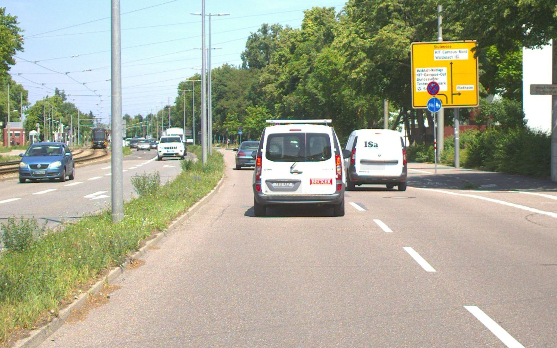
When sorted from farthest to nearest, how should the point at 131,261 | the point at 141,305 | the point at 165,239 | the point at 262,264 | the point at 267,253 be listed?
1. the point at 165,239
2. the point at 267,253
3. the point at 262,264
4. the point at 131,261
5. the point at 141,305

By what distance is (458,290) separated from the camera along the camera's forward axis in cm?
1271

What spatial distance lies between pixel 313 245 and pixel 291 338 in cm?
799

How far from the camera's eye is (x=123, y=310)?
1109 centimetres

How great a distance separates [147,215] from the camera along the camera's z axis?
67.3 ft

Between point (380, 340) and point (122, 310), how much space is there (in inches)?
105

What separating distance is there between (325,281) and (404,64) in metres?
62.1

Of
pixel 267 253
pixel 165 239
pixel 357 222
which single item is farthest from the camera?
pixel 357 222

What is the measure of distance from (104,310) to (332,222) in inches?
440

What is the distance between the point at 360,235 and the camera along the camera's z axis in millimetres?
19479

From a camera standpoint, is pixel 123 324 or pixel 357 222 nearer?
pixel 123 324

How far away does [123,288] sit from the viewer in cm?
1257

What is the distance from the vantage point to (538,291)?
1271cm

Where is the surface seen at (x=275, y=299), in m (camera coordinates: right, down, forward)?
(-0.03, 1.16, 11.82)

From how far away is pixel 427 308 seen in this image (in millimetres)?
11367

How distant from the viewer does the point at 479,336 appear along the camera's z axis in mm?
9785

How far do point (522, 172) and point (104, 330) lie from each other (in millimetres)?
39609

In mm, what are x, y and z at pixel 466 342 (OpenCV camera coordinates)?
(1411, 1258, 9536)

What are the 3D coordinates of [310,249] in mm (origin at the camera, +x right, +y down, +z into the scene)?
(432, 1003, 16943)

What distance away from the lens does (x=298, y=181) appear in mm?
23298

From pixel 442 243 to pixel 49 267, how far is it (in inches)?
307

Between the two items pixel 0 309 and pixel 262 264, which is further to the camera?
pixel 262 264

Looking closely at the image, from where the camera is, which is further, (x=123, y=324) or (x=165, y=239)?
(x=165, y=239)
